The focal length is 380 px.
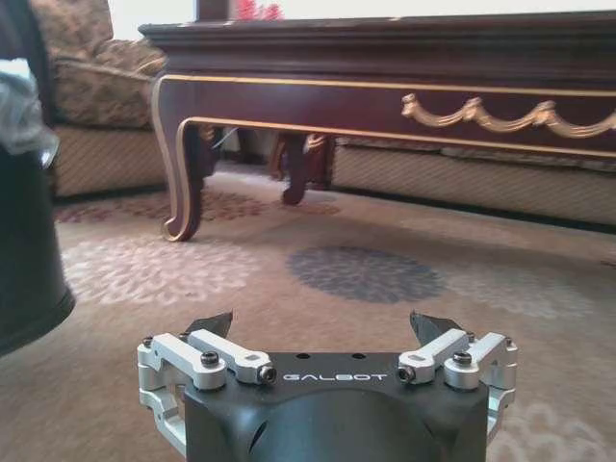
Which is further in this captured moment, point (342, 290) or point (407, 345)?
point (342, 290)

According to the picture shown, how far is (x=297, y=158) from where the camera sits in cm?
154.3

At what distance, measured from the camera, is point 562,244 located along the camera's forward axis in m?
1.313

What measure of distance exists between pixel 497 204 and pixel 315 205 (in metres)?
0.840

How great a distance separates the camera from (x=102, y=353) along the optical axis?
0.498 meters

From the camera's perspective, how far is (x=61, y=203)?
4.024 feet

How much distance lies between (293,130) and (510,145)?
415 millimetres

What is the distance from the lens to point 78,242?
91.5 cm

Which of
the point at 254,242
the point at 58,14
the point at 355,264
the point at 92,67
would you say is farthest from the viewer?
the point at 58,14

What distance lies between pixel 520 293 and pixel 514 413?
45.6cm

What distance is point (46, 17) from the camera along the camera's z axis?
1.454 metres

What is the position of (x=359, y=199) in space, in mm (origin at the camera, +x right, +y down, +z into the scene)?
(287, -171, 1899)

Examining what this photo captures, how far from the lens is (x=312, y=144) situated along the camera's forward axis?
2.010 meters

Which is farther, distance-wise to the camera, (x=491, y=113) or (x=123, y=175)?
(x=123, y=175)

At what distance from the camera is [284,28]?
72.0 centimetres

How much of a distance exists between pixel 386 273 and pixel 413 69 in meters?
0.448

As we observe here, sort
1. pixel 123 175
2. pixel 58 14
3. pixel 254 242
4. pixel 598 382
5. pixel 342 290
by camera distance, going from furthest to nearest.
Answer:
pixel 58 14, pixel 123 175, pixel 254 242, pixel 342 290, pixel 598 382

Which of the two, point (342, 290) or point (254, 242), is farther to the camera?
point (254, 242)

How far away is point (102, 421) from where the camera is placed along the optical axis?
38.8cm

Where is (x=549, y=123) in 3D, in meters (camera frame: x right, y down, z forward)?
(0.407, -0.182, 0.614)

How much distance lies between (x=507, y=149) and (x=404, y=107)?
0.195m

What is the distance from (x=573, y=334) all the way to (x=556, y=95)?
41.5cm

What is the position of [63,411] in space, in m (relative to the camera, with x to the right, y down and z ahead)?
(-0.254, 0.189, 0.396)
